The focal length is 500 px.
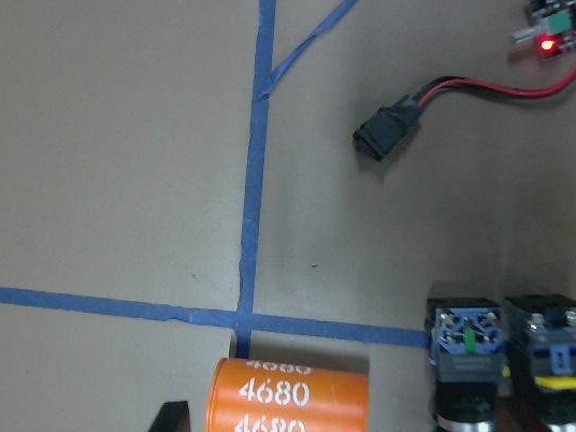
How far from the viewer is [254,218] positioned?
0.945 ft

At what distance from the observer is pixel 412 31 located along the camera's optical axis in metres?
0.276

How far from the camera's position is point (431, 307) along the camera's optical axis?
26.8 centimetres

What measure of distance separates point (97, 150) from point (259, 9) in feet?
0.407

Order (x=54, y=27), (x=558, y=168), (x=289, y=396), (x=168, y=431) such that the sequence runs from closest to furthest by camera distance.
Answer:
(x=168, y=431), (x=289, y=396), (x=558, y=168), (x=54, y=27)

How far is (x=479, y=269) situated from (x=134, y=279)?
0.654 ft

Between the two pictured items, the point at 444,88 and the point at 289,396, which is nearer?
the point at 289,396

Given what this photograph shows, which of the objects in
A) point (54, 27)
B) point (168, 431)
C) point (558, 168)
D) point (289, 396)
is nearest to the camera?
point (168, 431)

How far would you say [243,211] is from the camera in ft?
0.946

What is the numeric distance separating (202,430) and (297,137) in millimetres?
182

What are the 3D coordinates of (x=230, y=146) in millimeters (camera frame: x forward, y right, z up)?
(288, -33, 40)

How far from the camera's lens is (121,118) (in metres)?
0.294

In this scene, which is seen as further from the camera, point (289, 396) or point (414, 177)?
point (414, 177)

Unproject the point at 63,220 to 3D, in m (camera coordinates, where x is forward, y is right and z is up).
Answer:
(0.299, -0.133, -0.003)

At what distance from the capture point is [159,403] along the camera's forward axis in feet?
0.971

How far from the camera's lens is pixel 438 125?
276 millimetres

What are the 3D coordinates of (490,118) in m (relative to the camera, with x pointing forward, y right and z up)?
(0.273, 0.111, 0.053)

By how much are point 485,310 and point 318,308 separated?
90 mm

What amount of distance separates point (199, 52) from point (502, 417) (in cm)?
24.0

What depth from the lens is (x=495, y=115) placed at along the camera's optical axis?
10.75 inches

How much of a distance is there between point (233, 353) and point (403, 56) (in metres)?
0.194

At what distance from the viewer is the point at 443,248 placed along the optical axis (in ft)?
0.912
